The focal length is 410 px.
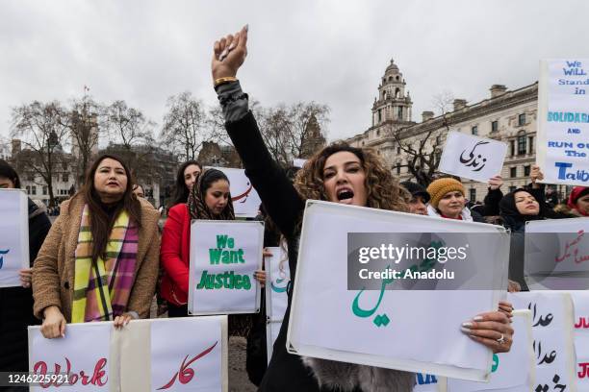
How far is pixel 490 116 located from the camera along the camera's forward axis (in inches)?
2197

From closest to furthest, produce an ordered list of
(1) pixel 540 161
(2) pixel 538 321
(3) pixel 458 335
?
(3) pixel 458 335 < (2) pixel 538 321 < (1) pixel 540 161

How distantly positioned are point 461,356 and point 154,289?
1882 millimetres

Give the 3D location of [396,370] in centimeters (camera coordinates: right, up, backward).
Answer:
(34, -58, -136)

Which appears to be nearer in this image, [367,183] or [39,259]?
[367,183]

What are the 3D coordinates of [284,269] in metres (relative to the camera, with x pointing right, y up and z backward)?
(-0.08, -0.61, -3.41)

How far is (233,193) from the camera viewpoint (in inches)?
242

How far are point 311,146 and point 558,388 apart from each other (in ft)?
133

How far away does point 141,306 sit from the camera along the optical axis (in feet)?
7.98

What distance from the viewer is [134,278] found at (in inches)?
95.9

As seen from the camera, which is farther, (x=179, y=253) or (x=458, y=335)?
(x=179, y=253)

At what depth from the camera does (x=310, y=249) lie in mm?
1301

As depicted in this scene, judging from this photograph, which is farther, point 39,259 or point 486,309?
point 39,259

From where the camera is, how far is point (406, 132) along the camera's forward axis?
7175cm

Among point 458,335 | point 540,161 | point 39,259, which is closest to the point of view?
point 458,335

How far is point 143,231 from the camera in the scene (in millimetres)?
2504

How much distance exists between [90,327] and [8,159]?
5606cm

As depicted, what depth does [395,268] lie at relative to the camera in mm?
1330

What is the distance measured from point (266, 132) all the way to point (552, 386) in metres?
41.4

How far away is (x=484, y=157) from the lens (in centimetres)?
508

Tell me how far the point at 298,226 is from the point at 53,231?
1.69 m

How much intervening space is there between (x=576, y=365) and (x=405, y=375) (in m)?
2.11

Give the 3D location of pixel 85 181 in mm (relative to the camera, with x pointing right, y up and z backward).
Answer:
(-1301, 93, -2545)
